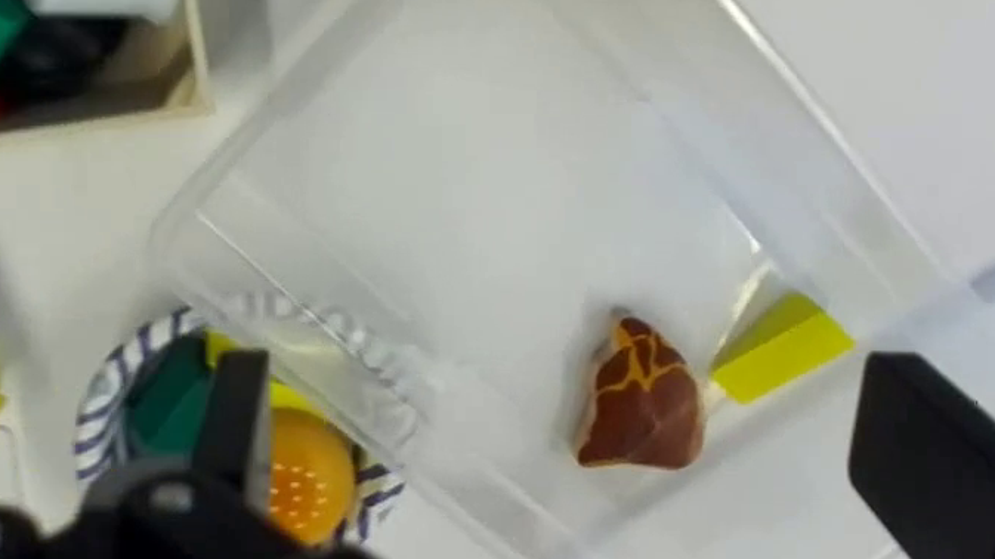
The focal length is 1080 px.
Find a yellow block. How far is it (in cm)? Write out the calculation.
Location: (791, 339)
Endpoints: (734, 397), (825, 315)
Size in the image = √((825 - 734)² + (397 - 315)²) = 122 px
Physical size ≈ 5.9 cm
Distance = focal length × physical size / size in the image = 1080 × 5.9 / 122 = 52.2 cm
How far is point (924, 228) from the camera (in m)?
0.534
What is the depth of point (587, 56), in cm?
47.3
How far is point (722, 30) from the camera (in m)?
0.477
